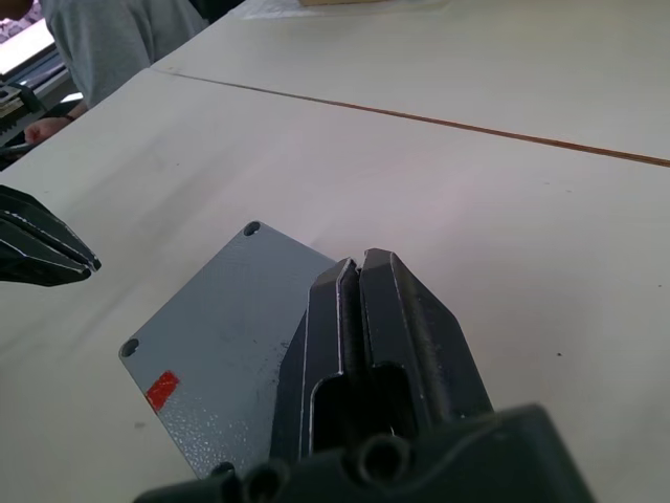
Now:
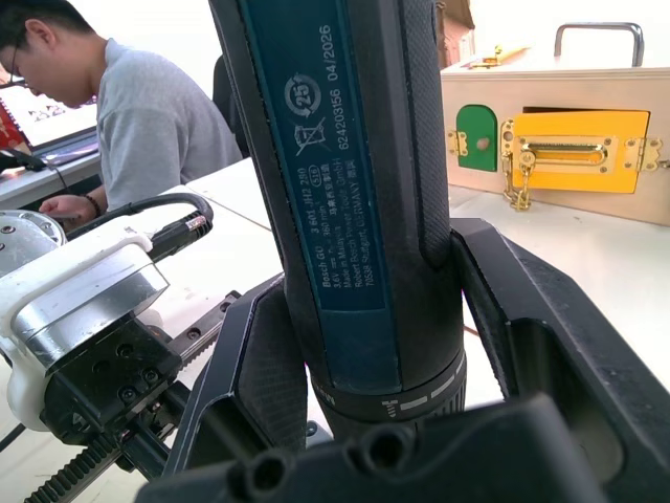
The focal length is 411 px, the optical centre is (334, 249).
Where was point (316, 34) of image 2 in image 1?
out of view
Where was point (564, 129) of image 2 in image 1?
out of view
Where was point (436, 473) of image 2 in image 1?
on the gripper
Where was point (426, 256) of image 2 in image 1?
moved
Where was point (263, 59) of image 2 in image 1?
moved
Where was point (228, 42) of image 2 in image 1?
moved
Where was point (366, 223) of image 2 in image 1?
out of view
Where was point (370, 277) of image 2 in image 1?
out of view
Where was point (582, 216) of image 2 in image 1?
out of view
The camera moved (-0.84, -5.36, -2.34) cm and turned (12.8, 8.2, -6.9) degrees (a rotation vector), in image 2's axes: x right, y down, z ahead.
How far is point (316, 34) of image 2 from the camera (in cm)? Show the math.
Same point in image 1: out of view, so can't triangulate
Estimated depth ≈ 5.9 cm
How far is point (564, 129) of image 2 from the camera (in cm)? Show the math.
Same point in image 1: out of view, so can't triangulate
Estimated depth ≈ 34.6 cm
